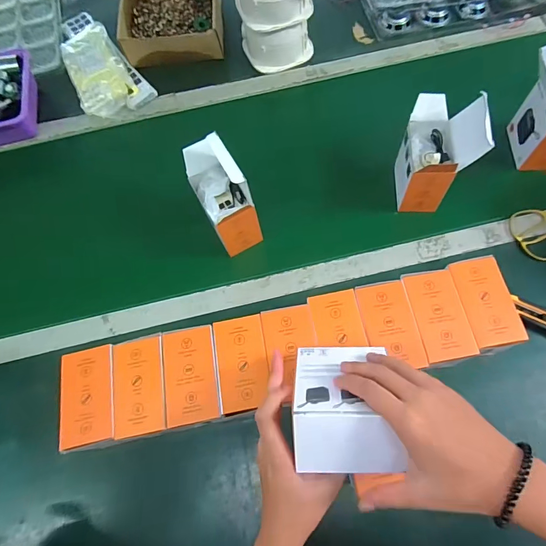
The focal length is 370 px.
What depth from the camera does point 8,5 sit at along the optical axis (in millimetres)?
911

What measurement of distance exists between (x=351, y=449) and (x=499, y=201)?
707 mm

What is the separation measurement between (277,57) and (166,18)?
0.27m

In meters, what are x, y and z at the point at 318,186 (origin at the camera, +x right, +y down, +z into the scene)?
(0.117, -0.223, 0.936)

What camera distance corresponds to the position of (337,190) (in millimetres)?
932

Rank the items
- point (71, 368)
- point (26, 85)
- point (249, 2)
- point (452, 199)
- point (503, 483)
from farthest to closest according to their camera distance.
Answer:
point (452, 199) → point (26, 85) → point (249, 2) → point (71, 368) → point (503, 483)

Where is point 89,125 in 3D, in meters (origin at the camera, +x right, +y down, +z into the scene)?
(-0.373, -0.303, 0.766)

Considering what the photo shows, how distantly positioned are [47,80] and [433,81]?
2.716ft

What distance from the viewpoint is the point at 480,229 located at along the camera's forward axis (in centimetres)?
58.8

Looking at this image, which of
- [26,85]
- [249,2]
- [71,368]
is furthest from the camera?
[26,85]

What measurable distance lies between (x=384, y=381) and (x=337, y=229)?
2.254ft

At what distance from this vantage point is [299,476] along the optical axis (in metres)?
0.33

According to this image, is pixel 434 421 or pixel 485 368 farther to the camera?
pixel 485 368

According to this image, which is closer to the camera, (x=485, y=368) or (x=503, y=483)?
(x=503, y=483)

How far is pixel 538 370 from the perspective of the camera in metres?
0.50

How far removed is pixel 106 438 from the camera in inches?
17.31

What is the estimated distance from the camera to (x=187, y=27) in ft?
2.59

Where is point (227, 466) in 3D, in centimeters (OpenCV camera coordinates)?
(-5.9, 25.8, 50.5)

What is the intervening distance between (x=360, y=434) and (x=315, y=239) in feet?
2.31

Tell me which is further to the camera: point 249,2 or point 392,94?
point 392,94

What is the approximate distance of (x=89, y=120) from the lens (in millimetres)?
765

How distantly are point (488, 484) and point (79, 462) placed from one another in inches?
20.54

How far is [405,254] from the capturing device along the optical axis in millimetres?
584
